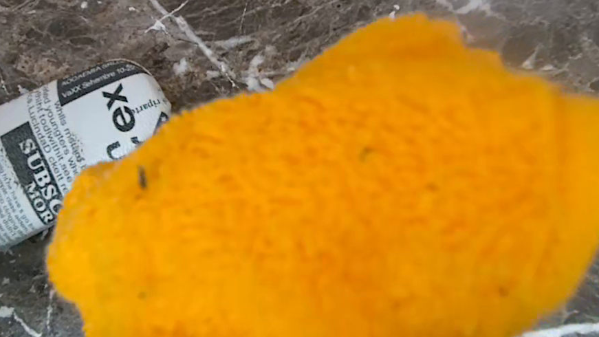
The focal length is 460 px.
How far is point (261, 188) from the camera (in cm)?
6.6
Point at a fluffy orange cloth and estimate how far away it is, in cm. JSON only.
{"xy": [303, 267], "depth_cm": 6.5}
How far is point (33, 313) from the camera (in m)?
0.246
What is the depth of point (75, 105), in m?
0.217
